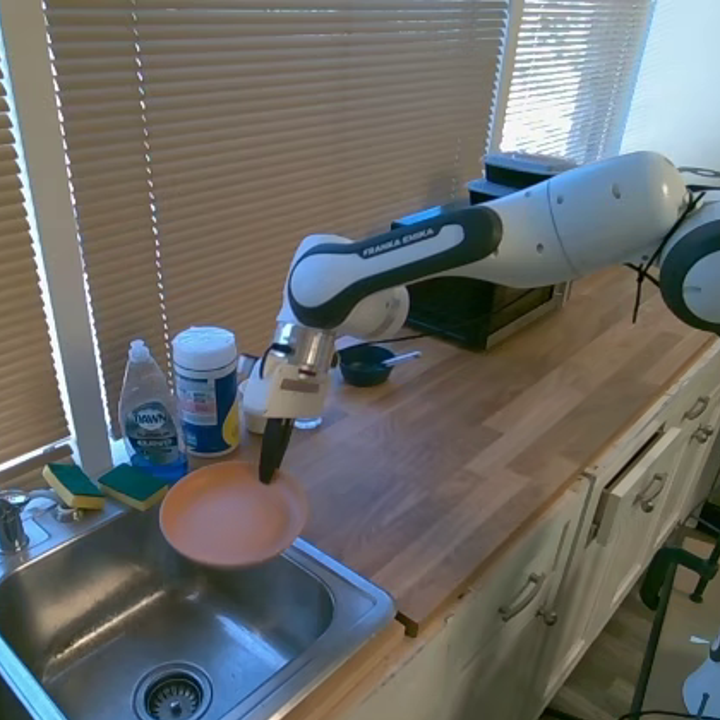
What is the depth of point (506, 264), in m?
0.738
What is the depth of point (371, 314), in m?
0.847
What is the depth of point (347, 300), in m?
0.797
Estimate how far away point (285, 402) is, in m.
0.941
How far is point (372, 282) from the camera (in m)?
0.779
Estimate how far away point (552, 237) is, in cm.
71.4
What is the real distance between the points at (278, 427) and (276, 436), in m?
0.013
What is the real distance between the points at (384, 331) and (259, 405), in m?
0.188
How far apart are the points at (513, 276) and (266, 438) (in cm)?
39.6
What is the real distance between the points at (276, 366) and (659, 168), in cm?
46.4
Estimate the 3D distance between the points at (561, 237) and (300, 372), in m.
0.368
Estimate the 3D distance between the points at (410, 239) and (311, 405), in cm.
33.0
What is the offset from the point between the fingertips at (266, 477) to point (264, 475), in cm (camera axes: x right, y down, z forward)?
-0.3, -0.3, -0.7
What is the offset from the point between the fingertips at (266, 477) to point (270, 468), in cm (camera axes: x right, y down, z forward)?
0.5, -1.4, -1.4
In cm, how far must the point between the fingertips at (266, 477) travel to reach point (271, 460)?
3.2
